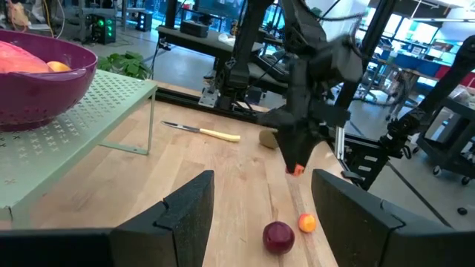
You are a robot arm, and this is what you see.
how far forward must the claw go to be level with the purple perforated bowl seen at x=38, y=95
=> About 10.0cm, forward only.
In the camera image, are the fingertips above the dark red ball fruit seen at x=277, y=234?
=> Yes.
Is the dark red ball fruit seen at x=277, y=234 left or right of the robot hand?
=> Right, as far as I can tell.
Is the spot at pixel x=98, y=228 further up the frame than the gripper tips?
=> No.
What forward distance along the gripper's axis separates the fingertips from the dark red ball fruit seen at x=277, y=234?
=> 18.6cm in the pointing direction.
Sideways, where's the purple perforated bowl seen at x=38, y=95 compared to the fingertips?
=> Roughly 17.7cm left.
